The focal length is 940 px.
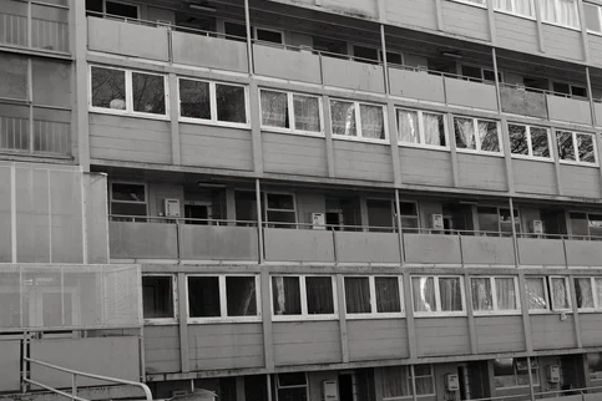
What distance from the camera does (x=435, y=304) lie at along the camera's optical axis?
81.0 ft

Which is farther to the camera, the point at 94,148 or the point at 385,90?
the point at 385,90

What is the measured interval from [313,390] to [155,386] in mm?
4290

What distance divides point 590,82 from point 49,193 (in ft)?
62.3

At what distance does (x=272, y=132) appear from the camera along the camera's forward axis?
22796mm

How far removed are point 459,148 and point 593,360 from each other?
319 inches

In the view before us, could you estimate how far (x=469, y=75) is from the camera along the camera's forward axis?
29.1 m

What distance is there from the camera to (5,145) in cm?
1944

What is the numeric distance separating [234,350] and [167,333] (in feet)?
5.45

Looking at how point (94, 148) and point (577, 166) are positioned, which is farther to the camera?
point (577, 166)

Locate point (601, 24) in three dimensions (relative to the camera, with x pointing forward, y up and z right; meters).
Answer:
(31.01, 5.80, 9.88)

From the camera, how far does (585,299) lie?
2779cm

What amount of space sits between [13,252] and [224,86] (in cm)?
663

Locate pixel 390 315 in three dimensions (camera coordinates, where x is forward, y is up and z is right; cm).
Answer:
(2367, -290, 226)

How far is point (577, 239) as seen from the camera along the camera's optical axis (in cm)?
2952

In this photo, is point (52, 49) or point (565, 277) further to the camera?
point (565, 277)

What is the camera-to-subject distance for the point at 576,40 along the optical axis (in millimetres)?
30004

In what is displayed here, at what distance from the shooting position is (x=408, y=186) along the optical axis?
973 inches

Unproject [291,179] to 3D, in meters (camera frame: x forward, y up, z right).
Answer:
(22.80, 0.50, -0.24)

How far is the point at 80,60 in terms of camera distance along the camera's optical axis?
2043cm

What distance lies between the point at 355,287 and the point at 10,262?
8.62m
